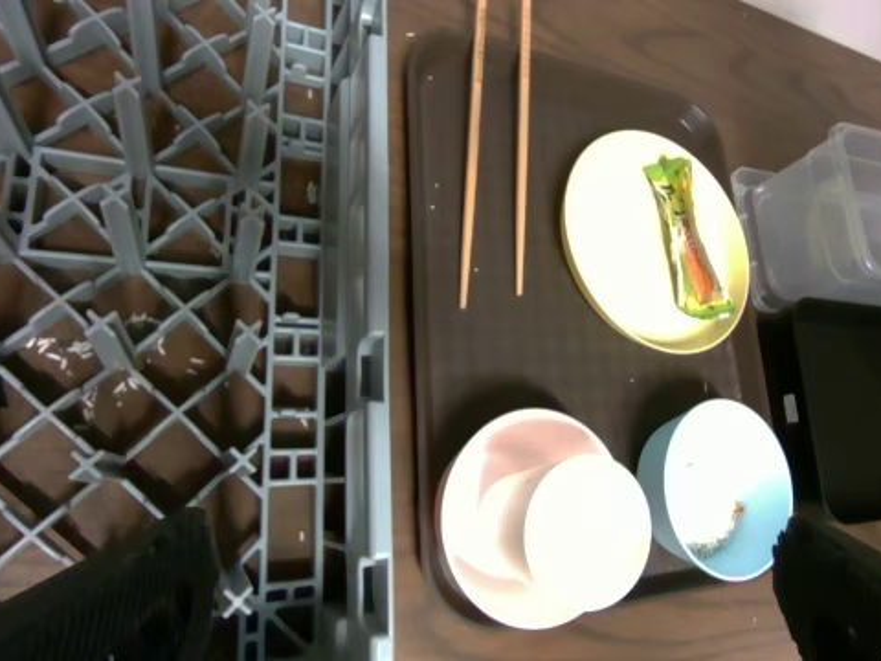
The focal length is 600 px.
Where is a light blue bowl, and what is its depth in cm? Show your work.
Location: (720, 434)
Endpoints: (695, 408), (743, 579)
Apparent size = √((743 − 695)² + (579 − 408)²) = 178 px
Physical size ≈ 12.0 cm
Depth = focal length × physical size ÷ apparent size = 600 × 12.0 ÷ 178 = 40.4 cm
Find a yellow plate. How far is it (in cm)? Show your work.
Location: (613, 248)
Endpoints: (602, 139), (706, 347)
Apparent size = √((706 − 602)² + (347 − 139)²) = 233 px
Physical size ≈ 18.4 cm
Depth = focal length × physical size ÷ apparent size = 600 × 18.4 ÷ 233 = 47.4 cm
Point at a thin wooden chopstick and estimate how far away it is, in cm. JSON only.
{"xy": [467, 245], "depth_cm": 40.6}
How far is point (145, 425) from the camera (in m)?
0.302
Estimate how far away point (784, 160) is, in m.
0.602
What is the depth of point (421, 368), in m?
0.372
